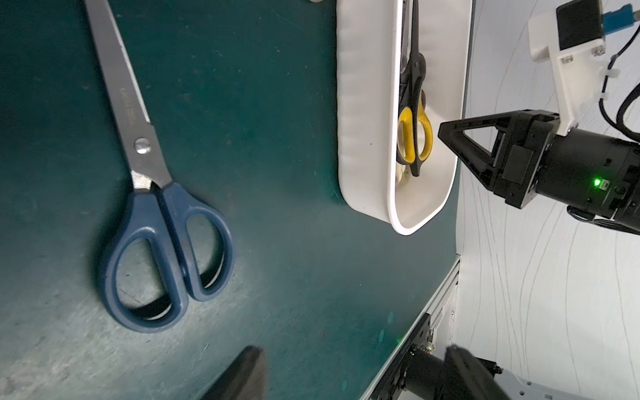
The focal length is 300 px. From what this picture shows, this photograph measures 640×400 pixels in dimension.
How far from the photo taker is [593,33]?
0.603 ft

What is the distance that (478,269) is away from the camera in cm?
64.6

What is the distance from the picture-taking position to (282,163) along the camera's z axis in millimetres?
219

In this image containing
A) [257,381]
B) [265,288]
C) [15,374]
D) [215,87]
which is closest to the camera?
[257,381]

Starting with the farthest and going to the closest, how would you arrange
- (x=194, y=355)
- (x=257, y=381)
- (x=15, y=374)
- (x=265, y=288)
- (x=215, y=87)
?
(x=265, y=288) → (x=194, y=355) → (x=215, y=87) → (x=15, y=374) → (x=257, y=381)

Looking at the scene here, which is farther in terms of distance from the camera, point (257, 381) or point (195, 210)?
point (195, 210)

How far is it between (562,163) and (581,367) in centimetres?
61.2

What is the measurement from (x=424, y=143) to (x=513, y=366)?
62.8 centimetres

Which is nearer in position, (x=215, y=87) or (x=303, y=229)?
(x=215, y=87)

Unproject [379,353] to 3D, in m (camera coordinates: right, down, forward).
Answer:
(0.084, 0.199, 0.407)

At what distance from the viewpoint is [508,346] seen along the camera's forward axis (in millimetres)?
647

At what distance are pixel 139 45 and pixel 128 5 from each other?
15 millimetres

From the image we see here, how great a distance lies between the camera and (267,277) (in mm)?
229

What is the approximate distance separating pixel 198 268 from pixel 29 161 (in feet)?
0.288

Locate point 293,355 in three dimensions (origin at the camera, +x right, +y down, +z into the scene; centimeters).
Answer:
(-2.1, 12.7, 26.6)

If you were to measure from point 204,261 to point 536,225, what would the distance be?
613 mm

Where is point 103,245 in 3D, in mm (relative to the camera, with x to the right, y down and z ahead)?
(-98, 19, 150)

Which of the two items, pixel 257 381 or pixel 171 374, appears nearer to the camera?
pixel 257 381

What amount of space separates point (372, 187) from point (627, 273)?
57.3 centimetres

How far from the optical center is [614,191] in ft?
0.608

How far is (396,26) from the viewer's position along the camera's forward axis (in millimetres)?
185

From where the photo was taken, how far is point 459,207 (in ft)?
2.091

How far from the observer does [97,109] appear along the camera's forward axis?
0.458 feet
